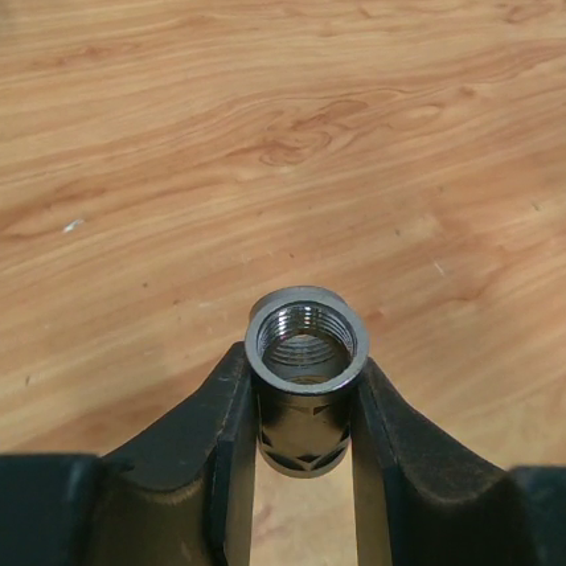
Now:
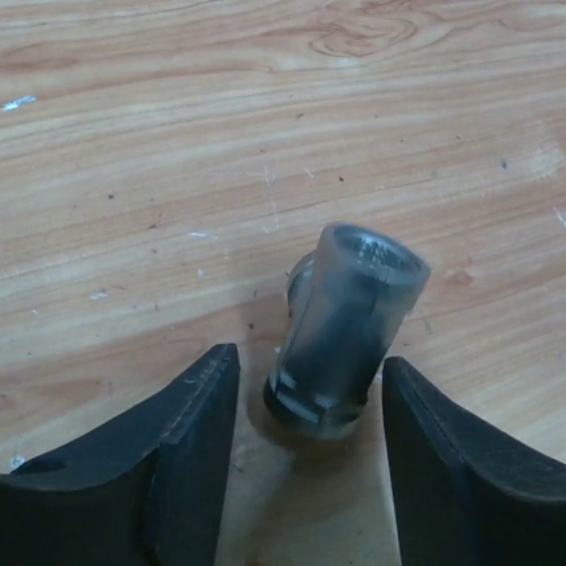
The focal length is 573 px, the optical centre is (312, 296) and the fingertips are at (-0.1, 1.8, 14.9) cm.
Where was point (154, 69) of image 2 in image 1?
[158, 190]
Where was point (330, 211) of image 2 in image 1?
[287, 279]
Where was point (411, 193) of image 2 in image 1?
[338, 260]
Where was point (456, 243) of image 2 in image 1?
[371, 292]
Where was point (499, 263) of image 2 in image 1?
[399, 302]
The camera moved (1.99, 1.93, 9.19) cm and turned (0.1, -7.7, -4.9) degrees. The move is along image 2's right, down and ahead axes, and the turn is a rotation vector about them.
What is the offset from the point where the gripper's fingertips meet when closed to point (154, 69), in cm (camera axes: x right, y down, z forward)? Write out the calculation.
In image 1: (158, 190)
Lens distortion: small
With the camera's turn undone = (158, 190) rotated by (-0.1, 7.7, 4.9) degrees = (247, 184)
Parallax in y = 184 - 69 = 115 px
Pixels from centre = 184 - 296 = -112 px
Depth = (focal length · move down - pixels from centre · move ahead) / parallax = (573 · 1.93 - (-112) · 9.19) / 115 = (1105.89 - (-1029.28)) / 115 = 2135.17 / 115 = 18.6 cm
Right of the camera = (x - centre x) · depth / focal length = (154 - 312) · 18.6 / 573 = -5.1 cm
Down from the camera = (y - centre y) · depth / focal length = (69 - 296) · 18.6 / 573 = -7.4 cm
From the fingertips = (right, down, depth) - fingertips = (-5.1, -7.4, 18.6) - (-0.1, 1.8, 14.9) = (-5.0, -9.2, 3.7) cm
Would closing now pinch that exact spot? no
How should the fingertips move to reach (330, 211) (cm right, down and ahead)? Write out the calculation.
In image 1: (287, 279)
Lens distortion: small
With the camera's turn undone = (287, 279) rotated by (-0.1, 7.7, 4.9) degrees = (366, 281)
Parallax in y = 281 - 211 = 70 px
Pixels from centre = 281 - 296 = -15 px
Depth = (focal length · move down - pixels from centre · move ahead) / parallax = (573 · 1.93 - (-15) · 9.19) / 70 = (1105.89 - (-137.85)) / 70 = 1243.74 / 70 = 17.8 cm
Right of the camera = (x - centre x) · depth / focal length = (330 - 312) · 17.8 / 573 = 0.6 cm
Down from the camera = (y - centre y) · depth / focal length = (211 - 296) · 17.8 / 573 = -2.6 cm
From the fingertips = (right, down, depth) - fingertips = (0.6, -2.6, 17.8) - (-0.1, 1.8, 14.9) = (0.7, -4.4, 2.9) cm
Would closing now pinch that exact spot? no
